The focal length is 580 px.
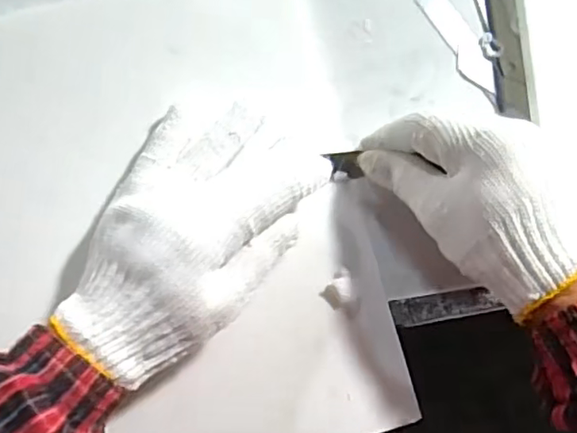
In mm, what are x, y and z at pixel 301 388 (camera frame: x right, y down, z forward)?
(7, 101, 347)

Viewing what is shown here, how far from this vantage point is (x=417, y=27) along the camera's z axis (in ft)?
1.257

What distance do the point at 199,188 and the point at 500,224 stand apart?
15.8 centimetres

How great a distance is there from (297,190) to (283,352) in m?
0.099

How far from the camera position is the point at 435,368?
119.5 centimetres

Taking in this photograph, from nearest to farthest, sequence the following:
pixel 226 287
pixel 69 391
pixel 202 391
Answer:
pixel 69 391, pixel 226 287, pixel 202 391

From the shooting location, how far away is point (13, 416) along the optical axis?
26.1 cm

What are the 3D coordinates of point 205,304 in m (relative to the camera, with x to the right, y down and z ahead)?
(-0.042, 0.045, 0.298)

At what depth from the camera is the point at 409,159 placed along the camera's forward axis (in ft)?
1.084

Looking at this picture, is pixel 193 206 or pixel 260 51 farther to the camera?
pixel 260 51

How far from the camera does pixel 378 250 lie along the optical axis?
1.198 ft

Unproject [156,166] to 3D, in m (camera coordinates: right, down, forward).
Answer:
(-0.075, -0.029, 0.329)

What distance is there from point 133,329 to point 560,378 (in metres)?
0.210

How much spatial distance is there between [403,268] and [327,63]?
0.140 m

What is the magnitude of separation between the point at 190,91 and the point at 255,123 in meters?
0.048

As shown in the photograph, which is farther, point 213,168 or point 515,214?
point 213,168

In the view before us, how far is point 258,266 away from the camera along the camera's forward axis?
31.8cm

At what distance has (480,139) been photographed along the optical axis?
0.967 feet

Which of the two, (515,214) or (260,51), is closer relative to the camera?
(515,214)

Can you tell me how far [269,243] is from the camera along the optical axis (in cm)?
32.2

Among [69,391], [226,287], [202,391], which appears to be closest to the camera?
[69,391]

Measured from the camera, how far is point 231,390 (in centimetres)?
34.5

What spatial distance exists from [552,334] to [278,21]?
0.788 ft
